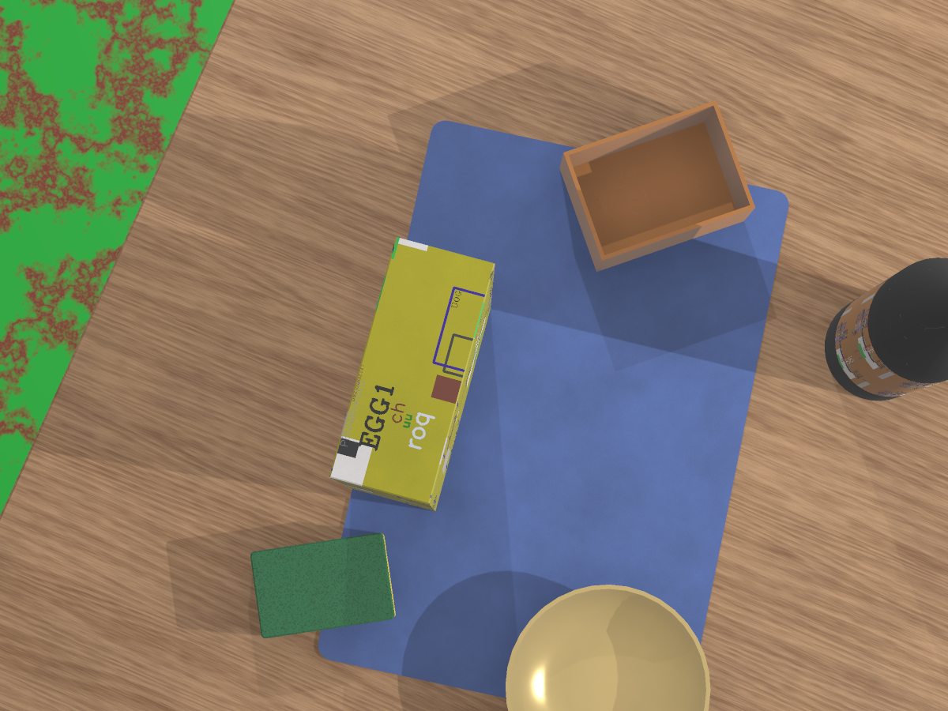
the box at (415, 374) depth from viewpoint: 4 feet
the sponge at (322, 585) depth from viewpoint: 4 feet
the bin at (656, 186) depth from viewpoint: 5 feet
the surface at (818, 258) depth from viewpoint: 5 feet
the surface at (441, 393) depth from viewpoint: 4 feet
